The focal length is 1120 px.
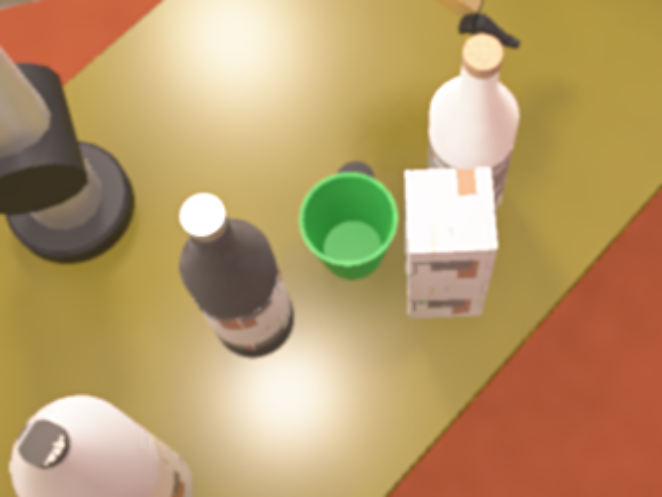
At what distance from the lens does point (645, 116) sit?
113.9cm

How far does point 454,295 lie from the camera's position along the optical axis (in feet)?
3.326

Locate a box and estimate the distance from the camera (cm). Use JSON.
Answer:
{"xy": [448, 241], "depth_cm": 89.1}

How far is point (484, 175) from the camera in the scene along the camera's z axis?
2.973 ft

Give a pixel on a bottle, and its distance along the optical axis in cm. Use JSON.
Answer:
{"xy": [476, 118], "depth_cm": 90.6}

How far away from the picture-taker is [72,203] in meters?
1.059

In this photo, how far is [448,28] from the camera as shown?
1.185 meters

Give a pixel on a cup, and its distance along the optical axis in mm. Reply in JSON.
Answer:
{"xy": [348, 223], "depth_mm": 1120}

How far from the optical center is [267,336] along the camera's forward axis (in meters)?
1.029

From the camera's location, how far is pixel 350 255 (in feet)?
3.639

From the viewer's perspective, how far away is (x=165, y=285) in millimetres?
1116
